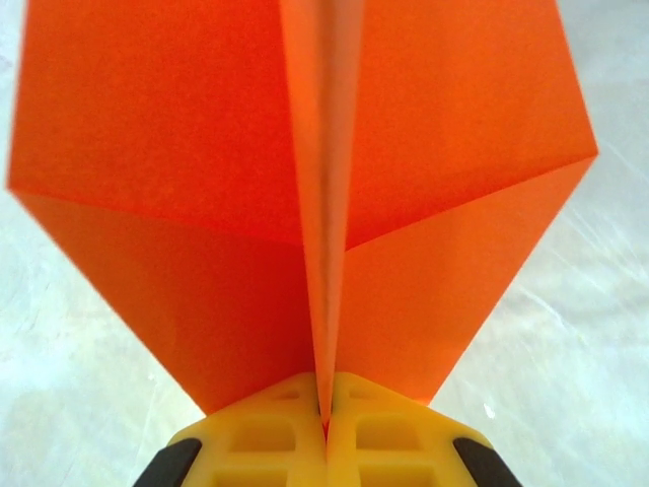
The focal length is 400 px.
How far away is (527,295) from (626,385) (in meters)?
0.045

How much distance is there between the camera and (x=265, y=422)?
7.1 cm

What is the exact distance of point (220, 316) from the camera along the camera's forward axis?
81 mm

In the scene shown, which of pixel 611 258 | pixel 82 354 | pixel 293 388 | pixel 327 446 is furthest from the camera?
pixel 82 354

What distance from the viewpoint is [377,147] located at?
0.282ft

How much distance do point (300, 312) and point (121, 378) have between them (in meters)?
0.089

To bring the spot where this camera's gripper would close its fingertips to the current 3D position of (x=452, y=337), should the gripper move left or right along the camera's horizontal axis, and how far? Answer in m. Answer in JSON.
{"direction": "right", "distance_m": 0.033}

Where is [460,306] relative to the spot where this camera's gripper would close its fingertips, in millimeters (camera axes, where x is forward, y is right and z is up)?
(6, 34, 20)

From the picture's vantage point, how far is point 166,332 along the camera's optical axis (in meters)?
0.081

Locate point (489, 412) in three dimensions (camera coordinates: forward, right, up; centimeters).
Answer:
(13.1, 5.6, -5.5)

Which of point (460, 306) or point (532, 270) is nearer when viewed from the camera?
point (460, 306)

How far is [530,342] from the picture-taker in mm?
124

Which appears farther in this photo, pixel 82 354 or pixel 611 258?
pixel 82 354

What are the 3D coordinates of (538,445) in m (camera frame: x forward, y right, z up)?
(0.132, 0.074, -0.067)

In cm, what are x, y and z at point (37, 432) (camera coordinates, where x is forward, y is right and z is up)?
(14.6, -10.5, -7.0)

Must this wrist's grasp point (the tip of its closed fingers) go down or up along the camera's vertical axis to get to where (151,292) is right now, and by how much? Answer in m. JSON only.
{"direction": "up", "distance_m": 0.026}

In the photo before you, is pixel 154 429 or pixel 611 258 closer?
pixel 611 258

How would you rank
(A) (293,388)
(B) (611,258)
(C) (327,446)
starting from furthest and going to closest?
(B) (611,258)
(A) (293,388)
(C) (327,446)

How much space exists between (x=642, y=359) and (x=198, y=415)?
146 millimetres

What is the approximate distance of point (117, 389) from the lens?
0.457 ft

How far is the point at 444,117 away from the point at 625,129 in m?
0.060

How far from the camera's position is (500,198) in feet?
0.305

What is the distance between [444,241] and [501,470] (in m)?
0.048

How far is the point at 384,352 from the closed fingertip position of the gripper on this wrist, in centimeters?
1.7

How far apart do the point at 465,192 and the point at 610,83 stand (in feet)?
0.190

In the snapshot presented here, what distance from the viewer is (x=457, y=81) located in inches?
3.50

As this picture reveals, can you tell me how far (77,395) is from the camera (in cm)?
14.1
